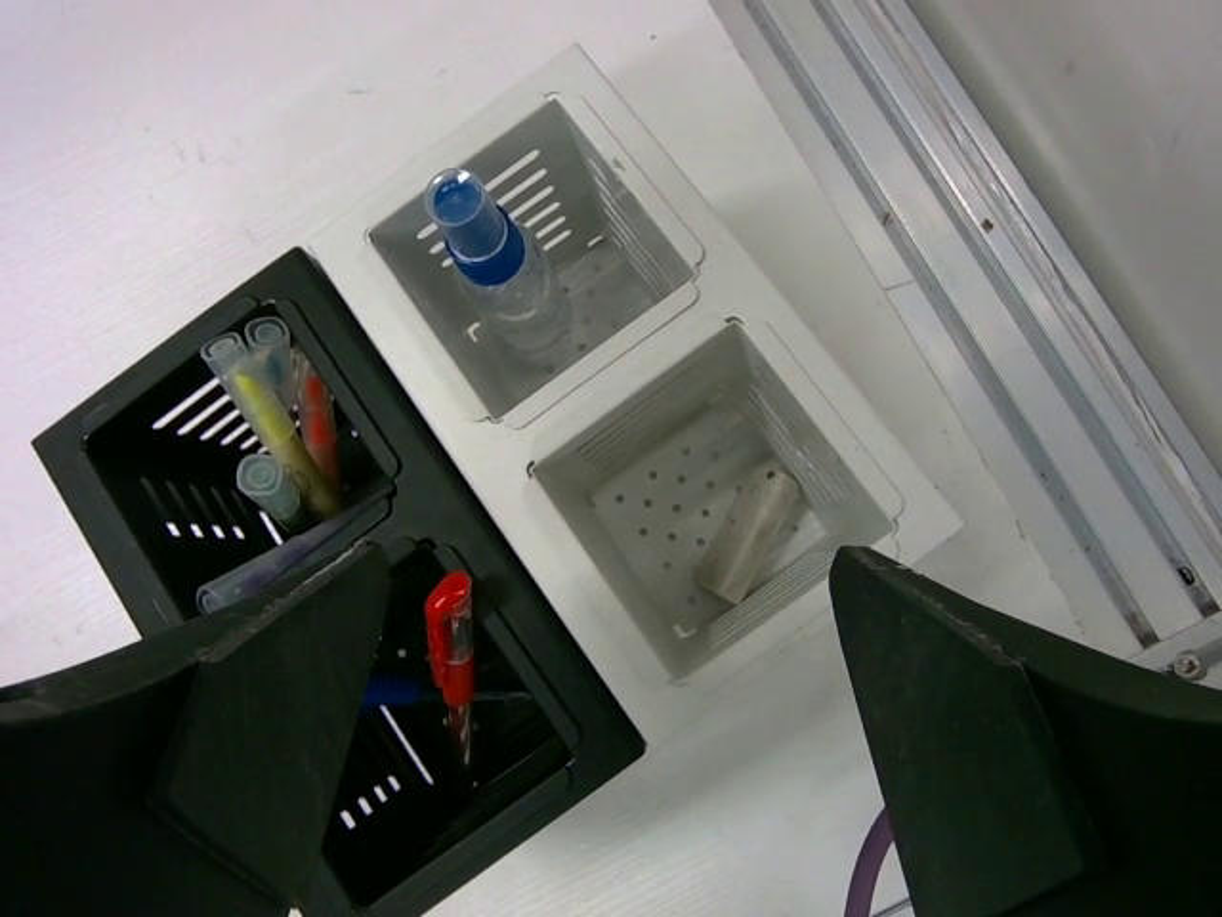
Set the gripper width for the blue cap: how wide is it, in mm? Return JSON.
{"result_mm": 20}
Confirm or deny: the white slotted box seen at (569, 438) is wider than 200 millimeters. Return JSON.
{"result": false}
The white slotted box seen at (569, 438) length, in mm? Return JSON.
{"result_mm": 180}
